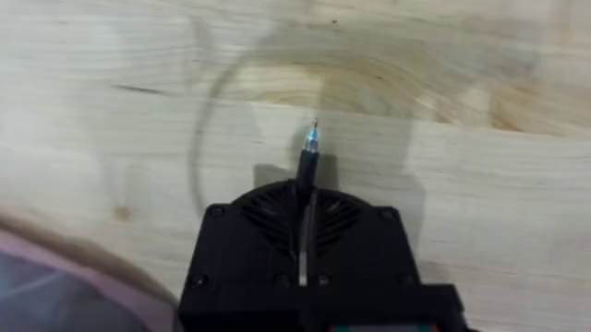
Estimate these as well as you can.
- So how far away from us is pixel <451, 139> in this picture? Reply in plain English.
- I'd say 21.1 cm.
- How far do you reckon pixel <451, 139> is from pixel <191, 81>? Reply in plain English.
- I'd say 16.4 cm.
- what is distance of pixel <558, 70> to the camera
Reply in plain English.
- The camera is 19.9 cm from pixel <558, 70>.
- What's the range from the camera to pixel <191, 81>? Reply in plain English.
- Close to 20.7 cm.
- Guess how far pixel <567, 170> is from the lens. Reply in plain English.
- I'd say 21.2 cm.
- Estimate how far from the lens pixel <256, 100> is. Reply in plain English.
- It's 20.9 cm away.
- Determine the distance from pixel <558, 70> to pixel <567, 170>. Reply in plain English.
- Roughly 6.3 cm in a straight line.
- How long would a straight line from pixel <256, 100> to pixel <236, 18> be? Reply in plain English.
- 4.9 cm or so.
